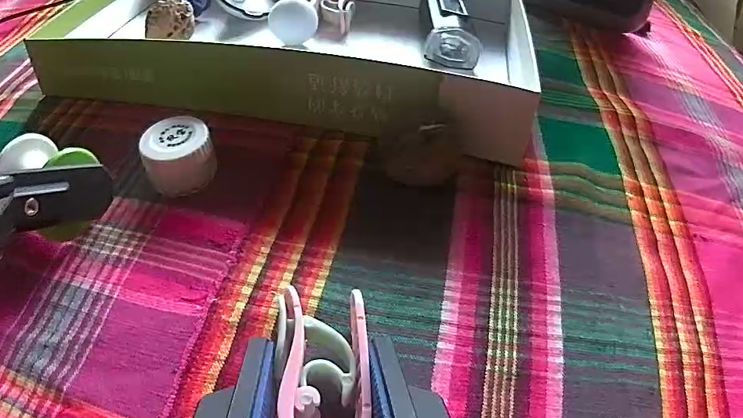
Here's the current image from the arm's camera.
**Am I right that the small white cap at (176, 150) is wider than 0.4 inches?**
Yes.

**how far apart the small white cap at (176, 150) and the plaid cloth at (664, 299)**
7.2 inches.

